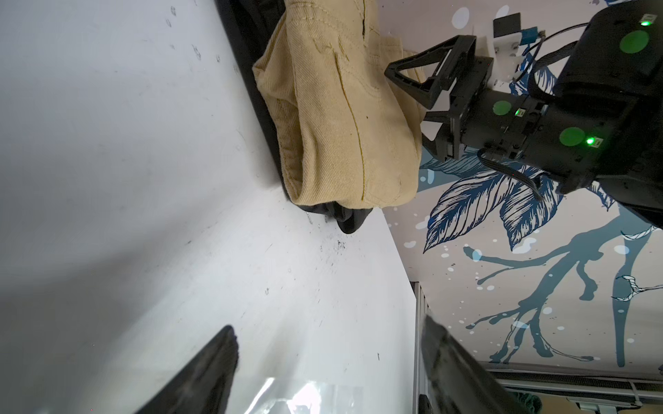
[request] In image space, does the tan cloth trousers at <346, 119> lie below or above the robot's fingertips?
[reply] The tan cloth trousers at <346, 119> appears above the robot's fingertips in the photo.
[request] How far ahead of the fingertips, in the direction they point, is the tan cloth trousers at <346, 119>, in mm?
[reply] 132 mm from the fingertips.
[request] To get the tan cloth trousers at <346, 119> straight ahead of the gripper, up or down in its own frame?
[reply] Move the gripper up.
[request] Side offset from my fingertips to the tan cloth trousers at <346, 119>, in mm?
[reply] Probably 13 mm right.
